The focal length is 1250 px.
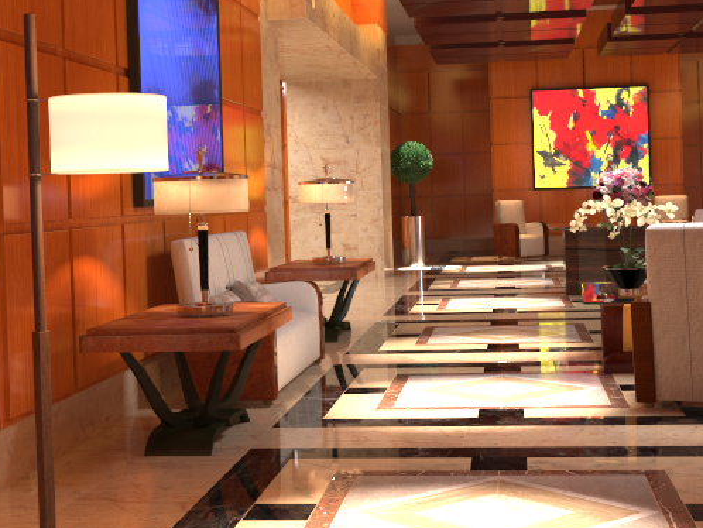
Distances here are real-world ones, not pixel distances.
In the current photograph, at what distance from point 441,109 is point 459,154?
3.06ft

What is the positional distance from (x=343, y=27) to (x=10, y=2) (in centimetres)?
858

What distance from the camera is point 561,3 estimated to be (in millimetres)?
14318

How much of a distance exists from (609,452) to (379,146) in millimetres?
11924

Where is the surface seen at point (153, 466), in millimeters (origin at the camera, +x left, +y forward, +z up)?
(868, 5510, -885)

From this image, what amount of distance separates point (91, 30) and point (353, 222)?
439 inches

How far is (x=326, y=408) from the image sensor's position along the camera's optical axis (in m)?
6.85

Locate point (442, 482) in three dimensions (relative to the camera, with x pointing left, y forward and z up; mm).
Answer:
(-365, 5049, -872)

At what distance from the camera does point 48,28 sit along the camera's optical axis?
5.62 meters

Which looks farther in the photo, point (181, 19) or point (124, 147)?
point (181, 19)

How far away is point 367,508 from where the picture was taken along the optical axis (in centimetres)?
466

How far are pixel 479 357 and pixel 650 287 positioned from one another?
2489mm

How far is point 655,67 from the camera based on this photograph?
2120 cm

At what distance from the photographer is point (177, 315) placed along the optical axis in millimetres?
6058

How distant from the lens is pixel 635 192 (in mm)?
13287

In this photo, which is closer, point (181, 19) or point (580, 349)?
point (181, 19)

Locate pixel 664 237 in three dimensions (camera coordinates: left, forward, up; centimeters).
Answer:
(-157, 629, 13)

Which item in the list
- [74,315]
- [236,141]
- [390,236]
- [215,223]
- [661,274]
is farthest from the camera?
[390,236]

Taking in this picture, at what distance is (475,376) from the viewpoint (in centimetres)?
787

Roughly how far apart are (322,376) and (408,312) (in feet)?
13.6

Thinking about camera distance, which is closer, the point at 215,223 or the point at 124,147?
the point at 124,147

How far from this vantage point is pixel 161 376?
7.51m

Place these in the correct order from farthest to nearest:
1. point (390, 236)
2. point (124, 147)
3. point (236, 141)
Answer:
1. point (390, 236)
2. point (236, 141)
3. point (124, 147)
